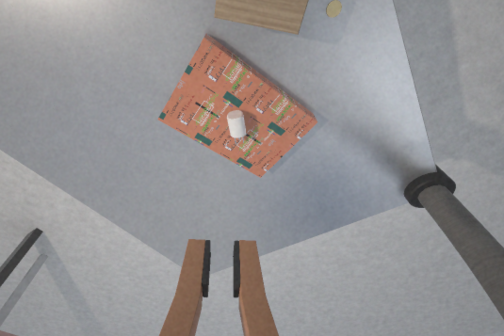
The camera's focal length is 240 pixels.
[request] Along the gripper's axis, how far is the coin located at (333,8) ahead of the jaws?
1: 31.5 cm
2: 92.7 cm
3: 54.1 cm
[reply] 1
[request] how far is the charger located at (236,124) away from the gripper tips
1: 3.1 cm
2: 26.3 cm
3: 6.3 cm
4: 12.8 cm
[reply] 2
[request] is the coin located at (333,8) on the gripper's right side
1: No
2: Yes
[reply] 2
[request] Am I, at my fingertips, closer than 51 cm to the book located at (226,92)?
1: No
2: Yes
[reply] 2
